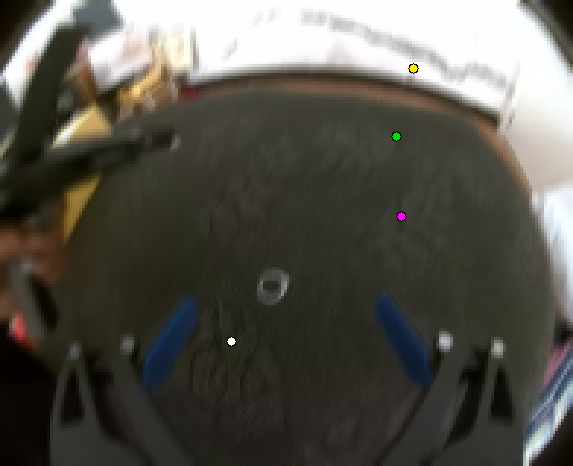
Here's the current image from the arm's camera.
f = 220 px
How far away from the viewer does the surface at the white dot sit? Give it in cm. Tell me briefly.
I'd estimate 14.0 cm.

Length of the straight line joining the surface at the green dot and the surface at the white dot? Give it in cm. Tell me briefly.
Estimated: 27.1 cm.

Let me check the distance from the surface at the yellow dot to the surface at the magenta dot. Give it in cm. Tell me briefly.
About 142.3 cm, straight-line.

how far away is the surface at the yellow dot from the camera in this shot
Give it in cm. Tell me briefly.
The depth is 89.7 cm.

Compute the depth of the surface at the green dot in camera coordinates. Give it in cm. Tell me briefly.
Somewhere near 22.2 cm.

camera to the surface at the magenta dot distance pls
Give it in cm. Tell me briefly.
It's roughly 17.1 cm from the lens.

